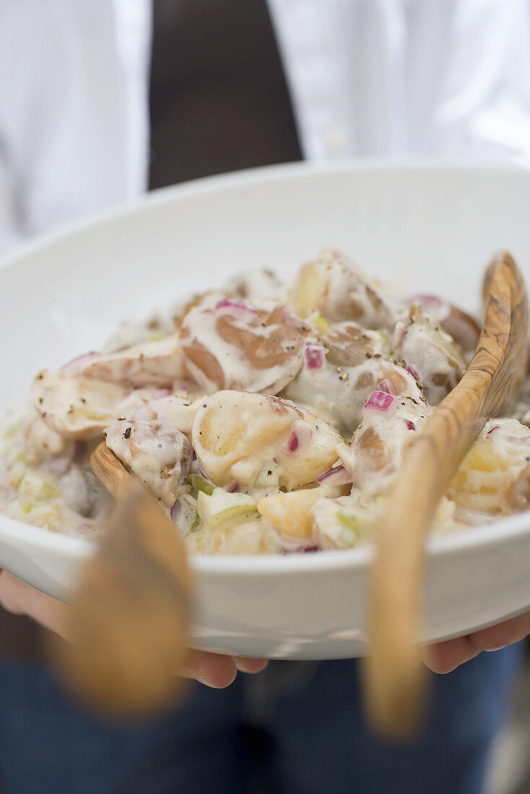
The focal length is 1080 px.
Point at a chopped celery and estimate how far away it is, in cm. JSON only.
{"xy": [224, 507], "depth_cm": 34.7}
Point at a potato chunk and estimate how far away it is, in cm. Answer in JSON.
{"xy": [261, 442], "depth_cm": 35.8}
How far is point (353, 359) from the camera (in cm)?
38.8
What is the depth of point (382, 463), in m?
0.33
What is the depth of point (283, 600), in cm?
30.4
